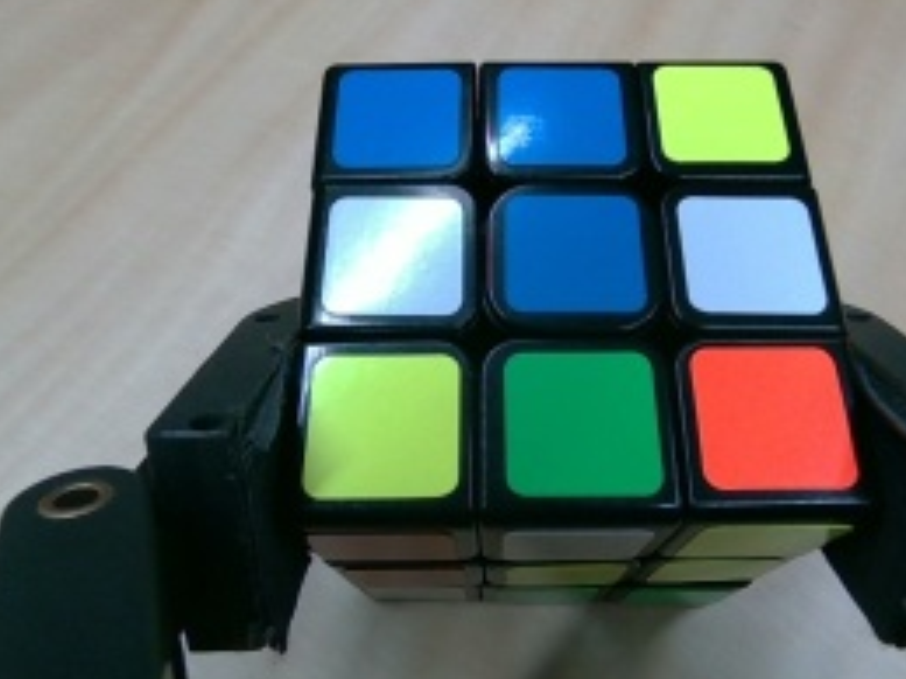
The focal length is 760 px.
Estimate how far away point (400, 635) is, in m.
0.139
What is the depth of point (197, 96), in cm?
19.2
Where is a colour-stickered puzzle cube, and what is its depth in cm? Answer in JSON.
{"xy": [575, 425], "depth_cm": 8.0}
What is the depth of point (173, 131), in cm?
18.7
